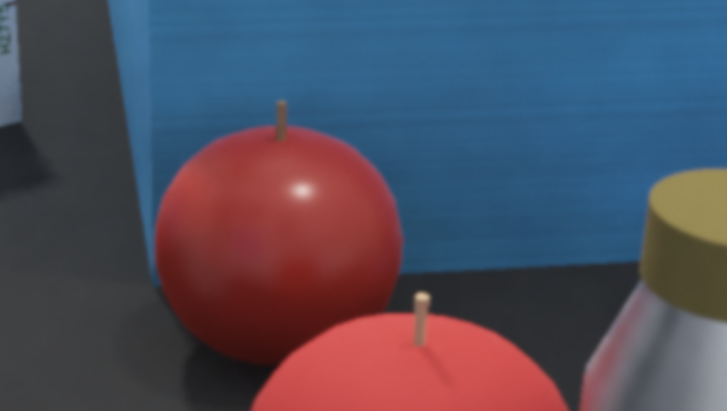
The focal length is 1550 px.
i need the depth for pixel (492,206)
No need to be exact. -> ~0.46 m
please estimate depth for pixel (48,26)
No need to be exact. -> ~0.66 m
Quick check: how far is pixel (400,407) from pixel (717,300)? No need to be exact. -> ~0.07 m
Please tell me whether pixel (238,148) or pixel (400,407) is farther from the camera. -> pixel (238,148)
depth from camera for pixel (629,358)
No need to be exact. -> ~0.25 m
